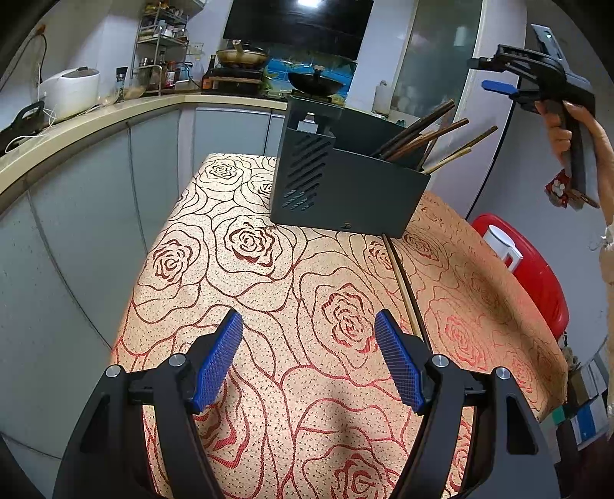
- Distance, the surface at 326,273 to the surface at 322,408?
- Just about 14.4 cm.
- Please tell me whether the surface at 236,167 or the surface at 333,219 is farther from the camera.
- The surface at 236,167 is the farther one.
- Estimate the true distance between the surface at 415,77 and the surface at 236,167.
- It's about 134.1 cm.
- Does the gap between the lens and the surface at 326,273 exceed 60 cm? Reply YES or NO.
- NO
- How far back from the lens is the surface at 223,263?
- Close to 23.4 cm.
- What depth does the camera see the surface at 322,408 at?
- Somewhere near 14.3 cm.
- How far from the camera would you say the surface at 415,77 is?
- 102.4 cm or so.
